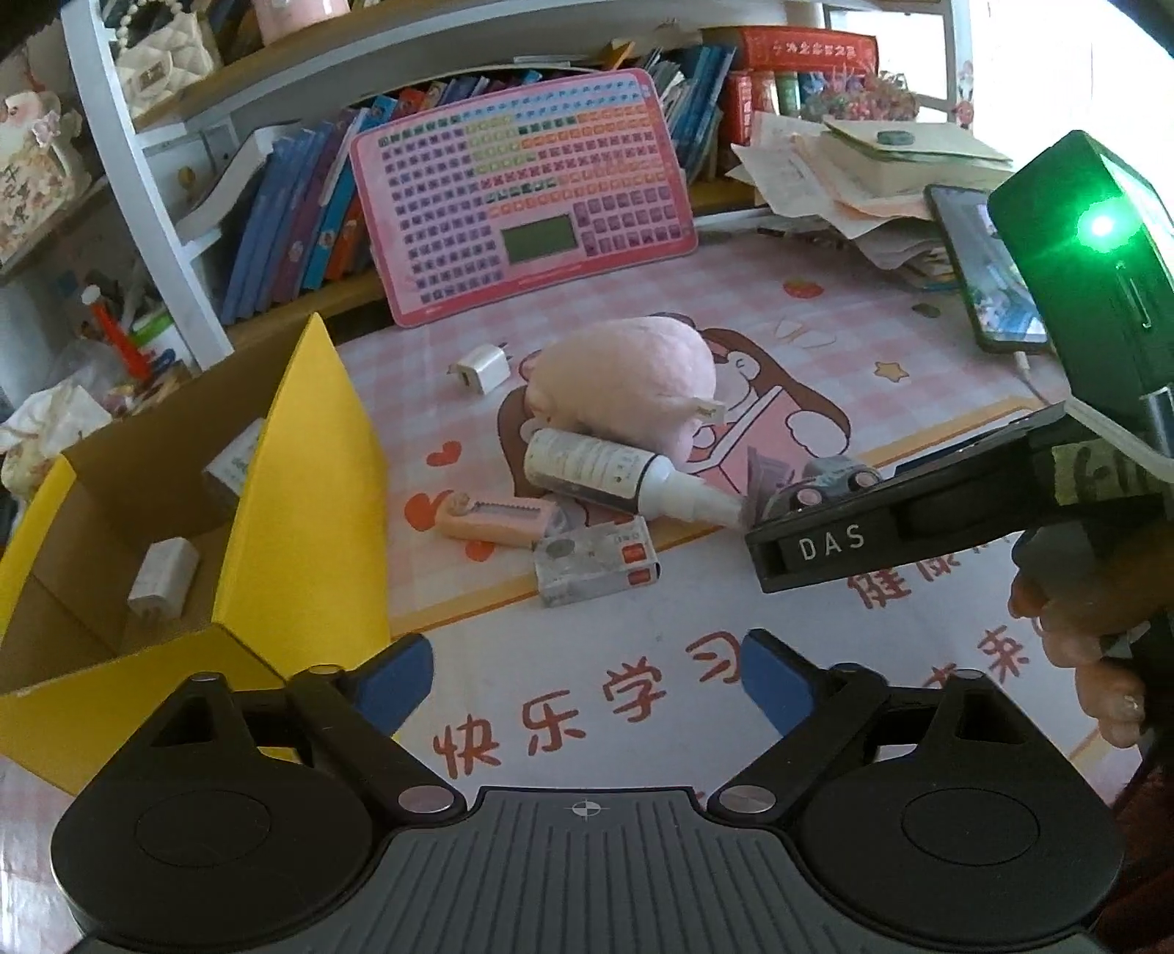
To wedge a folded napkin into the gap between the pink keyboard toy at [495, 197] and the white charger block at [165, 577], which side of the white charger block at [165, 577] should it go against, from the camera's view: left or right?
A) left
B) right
B
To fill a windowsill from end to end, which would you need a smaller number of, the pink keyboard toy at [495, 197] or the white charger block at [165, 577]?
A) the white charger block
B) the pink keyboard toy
B
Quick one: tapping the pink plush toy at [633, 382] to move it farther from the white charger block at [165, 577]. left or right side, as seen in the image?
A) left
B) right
A
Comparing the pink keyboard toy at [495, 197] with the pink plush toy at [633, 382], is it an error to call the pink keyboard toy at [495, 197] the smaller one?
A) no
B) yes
B
